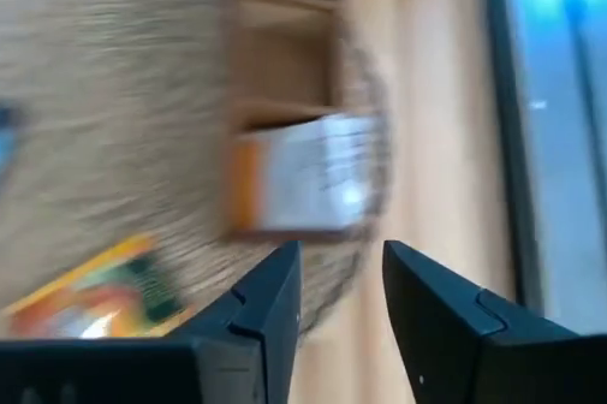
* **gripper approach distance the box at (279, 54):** 20 centimeters
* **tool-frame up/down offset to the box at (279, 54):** 5 centimeters up
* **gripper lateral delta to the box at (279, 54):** 3 centimeters left
